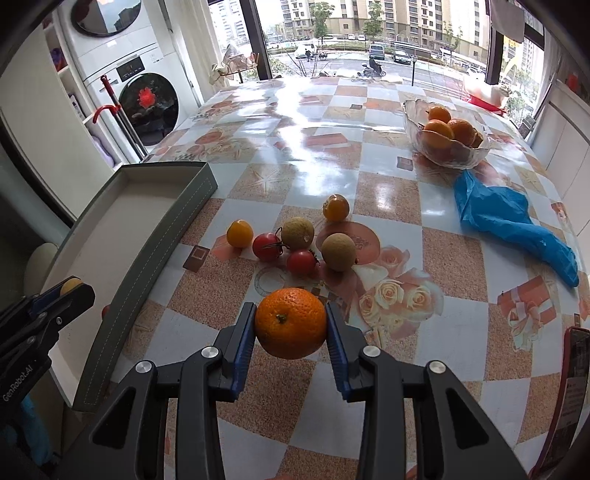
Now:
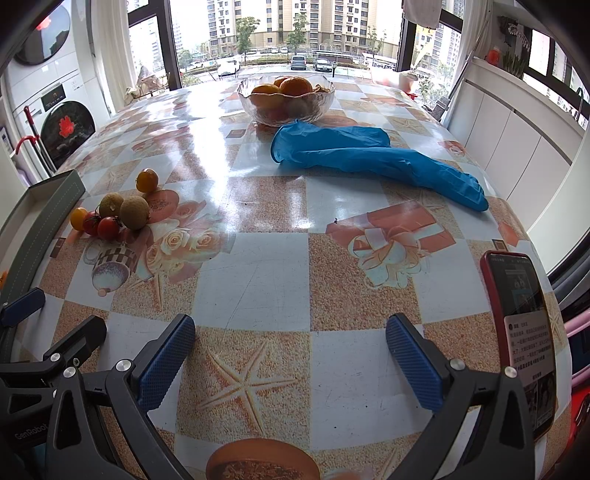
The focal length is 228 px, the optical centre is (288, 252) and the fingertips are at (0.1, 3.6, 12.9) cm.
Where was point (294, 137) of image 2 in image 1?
[476, 199]
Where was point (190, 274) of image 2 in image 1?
[410, 332]
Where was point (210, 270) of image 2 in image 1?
[427, 330]
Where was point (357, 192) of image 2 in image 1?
[511, 264]
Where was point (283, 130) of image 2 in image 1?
[469, 192]
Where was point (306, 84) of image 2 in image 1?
[471, 130]
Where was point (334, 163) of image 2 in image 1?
[501, 233]
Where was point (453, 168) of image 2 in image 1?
[564, 246]
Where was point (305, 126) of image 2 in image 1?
[479, 186]
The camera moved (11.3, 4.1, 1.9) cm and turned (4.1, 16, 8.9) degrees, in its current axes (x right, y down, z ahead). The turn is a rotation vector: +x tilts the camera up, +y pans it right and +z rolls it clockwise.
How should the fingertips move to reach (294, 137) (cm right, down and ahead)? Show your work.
In image 1: (476, 199)
Lens distortion: too large to triangulate
Depth by eye ≈ 18.1 cm
Right of the camera ≈ 0.5 cm
Down from the camera ≈ -10.1 cm
From the fingertips = (right, down, depth) - fingertips = (0.5, -10.1, 18.1) - (0.1, 3.6, 12.9) = (0.4, -13.7, 5.2) cm
Would closing now pinch that exact spot? no
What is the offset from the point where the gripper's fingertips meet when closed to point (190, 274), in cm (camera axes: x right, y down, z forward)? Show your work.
In image 1: (410, 332)
Lens distortion: too large to triangulate
Depth by eye ≈ 13.0 cm
Right of the camera ≈ -6.0 cm
Down from the camera ≈ 1.3 cm
From the fingertips = (right, down, depth) - fingertips = (-6.0, 1.3, 13.0) - (0.1, 3.6, 12.9) = (-6.1, -2.3, 0.1) cm
Would closing now pinch that exact spot? no
